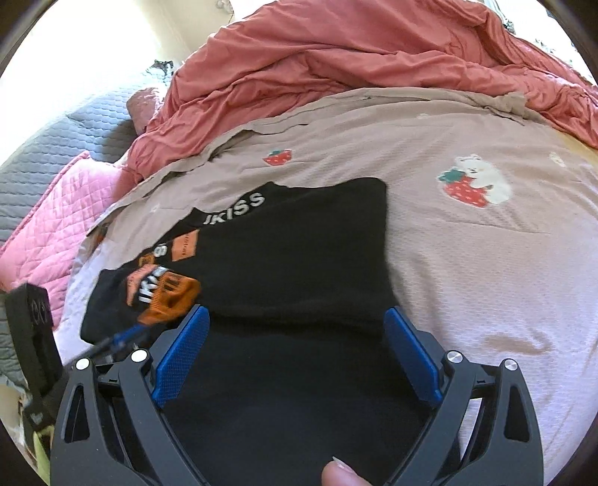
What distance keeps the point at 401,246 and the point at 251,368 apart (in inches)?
6.47

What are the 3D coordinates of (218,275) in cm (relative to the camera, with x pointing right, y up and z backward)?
(-8.3, -3.1, -23.1)

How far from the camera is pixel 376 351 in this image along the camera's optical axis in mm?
139

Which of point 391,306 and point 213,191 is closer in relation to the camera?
point 391,306

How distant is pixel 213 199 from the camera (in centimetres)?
36.3

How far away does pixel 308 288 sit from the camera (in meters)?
0.190

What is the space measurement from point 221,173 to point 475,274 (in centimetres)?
43.1

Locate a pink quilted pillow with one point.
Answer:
(49, 224)

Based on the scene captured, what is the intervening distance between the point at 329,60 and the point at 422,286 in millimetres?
503

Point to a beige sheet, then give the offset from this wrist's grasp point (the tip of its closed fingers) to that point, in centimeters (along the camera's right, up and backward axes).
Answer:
(467,261), offset (14.1, 2.3, -2.5)

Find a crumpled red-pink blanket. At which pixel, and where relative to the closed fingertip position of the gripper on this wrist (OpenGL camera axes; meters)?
[355, 56], offset (0.128, 0.456, -0.236)

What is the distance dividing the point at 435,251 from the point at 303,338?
133mm

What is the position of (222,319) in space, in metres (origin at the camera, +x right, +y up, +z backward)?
(-0.070, -0.069, -0.198)

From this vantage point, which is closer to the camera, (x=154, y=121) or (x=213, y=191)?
(x=213, y=191)

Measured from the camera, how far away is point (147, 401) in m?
0.045

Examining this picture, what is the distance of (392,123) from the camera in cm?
33.4

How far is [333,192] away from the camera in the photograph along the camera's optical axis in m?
0.239

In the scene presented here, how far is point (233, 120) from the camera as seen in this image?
1.620 ft

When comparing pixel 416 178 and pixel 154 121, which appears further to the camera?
pixel 154 121

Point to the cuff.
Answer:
(172, 295)

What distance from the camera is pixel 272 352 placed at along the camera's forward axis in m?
0.164
